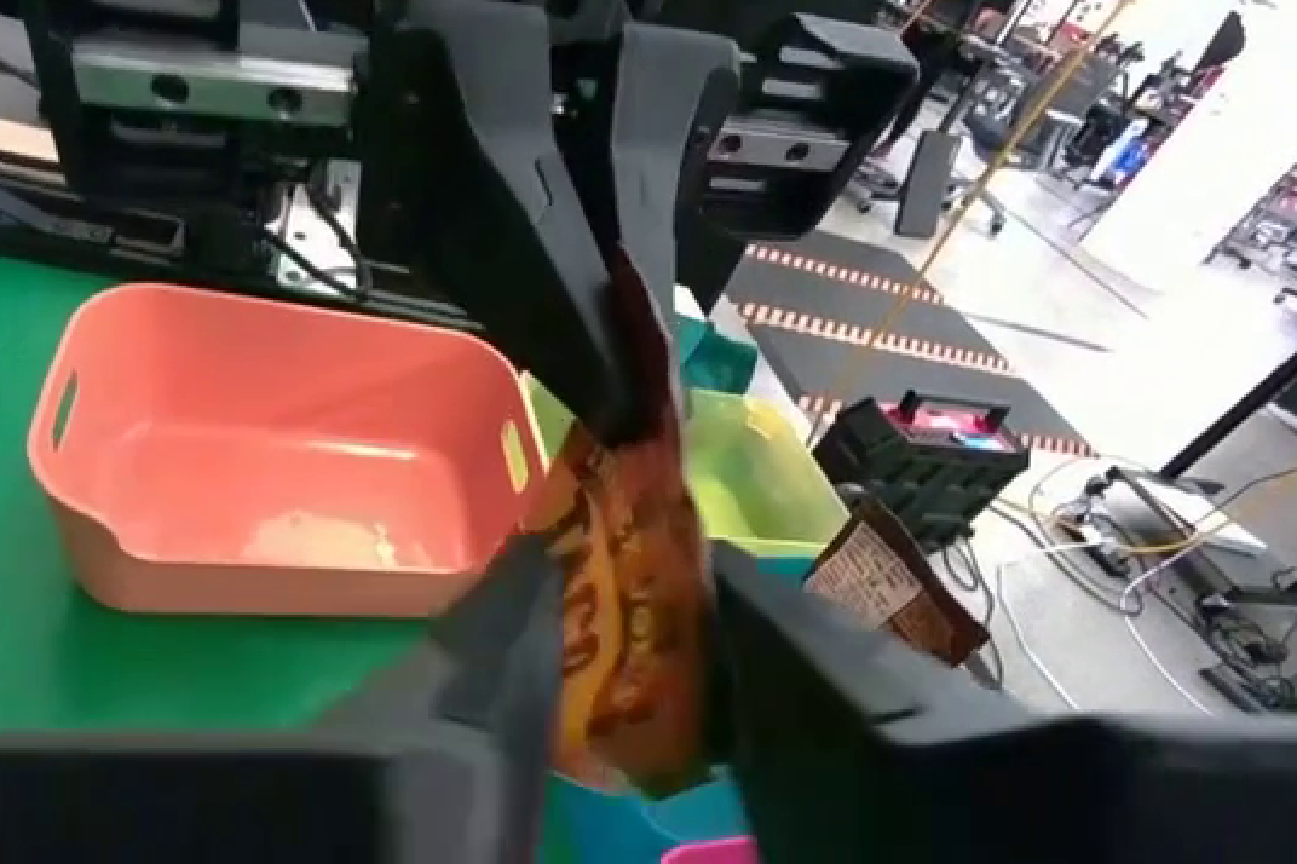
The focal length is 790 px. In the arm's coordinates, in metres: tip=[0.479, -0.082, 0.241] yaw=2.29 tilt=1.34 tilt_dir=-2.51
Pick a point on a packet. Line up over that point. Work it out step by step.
Packet: at (623, 596)
Going straight down, the gripper lands at: (627, 578)
Offset right in the picture ≈ 0.001 m
Offset up in the picture ≈ 0.001 m
Picture right, in the arm's axes = (cos(yaw), sin(yaw)) = (cos(2.29), sin(2.29)) = (-0.659, 0.752)
Picture up, in the arm's axes = (-sin(yaw), cos(yaw)) = (-0.752, -0.659)
Move = offset right × picture right + offset up × picture up = 0.001 × (-0.659, 0.752) + 0.001 × (-0.752, -0.659) = (-0.001, 0.000) m
Goal = tip + move = (0.479, -0.082) + (-0.001, 0.000) = (0.478, -0.082) m
Distance to move = √((-0.001)² + 0.000²) = 0.001 m
Already lined up (within 0.02 m)? 0.001 < 0.02, so yes
